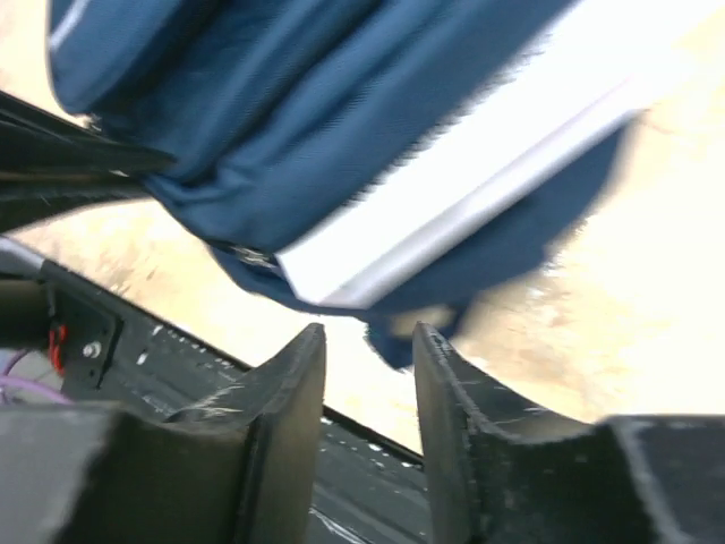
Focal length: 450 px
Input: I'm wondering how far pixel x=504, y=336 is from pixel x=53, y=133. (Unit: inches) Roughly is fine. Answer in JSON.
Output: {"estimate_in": 10}
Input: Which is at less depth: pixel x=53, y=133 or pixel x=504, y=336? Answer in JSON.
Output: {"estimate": "pixel x=53, y=133"}
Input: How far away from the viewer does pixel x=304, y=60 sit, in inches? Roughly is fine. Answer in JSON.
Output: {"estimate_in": 6}
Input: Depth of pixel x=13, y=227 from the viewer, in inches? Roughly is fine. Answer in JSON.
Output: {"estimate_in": 6}
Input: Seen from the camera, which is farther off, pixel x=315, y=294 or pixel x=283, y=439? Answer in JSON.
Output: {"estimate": "pixel x=315, y=294"}
